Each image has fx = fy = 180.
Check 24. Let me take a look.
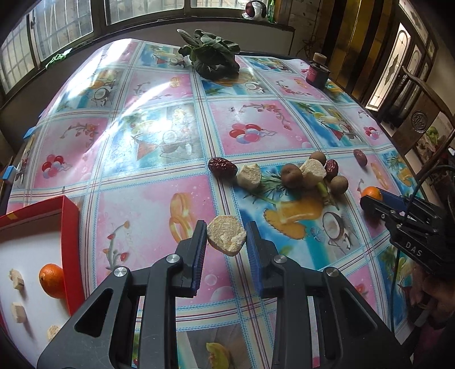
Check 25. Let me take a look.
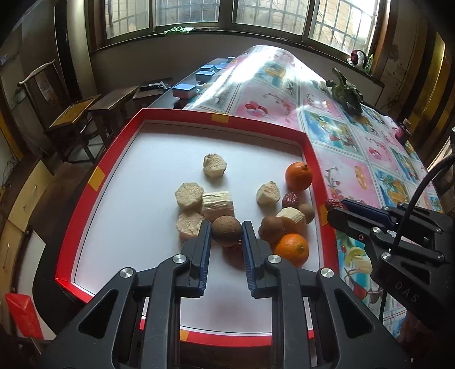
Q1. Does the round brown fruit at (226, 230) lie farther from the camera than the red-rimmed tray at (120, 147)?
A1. No.

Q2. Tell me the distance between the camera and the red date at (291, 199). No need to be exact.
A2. 18cm.

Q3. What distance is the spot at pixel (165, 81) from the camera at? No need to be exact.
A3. 110cm.

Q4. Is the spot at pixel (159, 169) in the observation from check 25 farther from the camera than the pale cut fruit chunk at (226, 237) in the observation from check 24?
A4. Yes.

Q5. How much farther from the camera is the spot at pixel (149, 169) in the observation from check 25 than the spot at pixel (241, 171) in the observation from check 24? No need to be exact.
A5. 3cm.

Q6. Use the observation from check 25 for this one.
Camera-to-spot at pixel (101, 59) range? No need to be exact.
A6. 105cm.

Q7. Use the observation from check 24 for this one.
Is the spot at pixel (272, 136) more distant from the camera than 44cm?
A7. No.

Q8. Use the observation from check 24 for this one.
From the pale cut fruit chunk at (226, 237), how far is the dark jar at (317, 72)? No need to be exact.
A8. 45cm.

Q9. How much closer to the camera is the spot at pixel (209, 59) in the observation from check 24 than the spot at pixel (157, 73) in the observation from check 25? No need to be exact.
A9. 90cm.

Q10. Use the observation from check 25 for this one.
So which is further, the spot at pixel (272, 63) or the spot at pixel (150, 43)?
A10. The spot at pixel (150, 43).

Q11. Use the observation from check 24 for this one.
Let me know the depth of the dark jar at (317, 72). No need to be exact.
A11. 33cm.

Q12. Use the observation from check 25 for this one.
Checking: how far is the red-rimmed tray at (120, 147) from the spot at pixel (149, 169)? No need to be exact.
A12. 6cm.

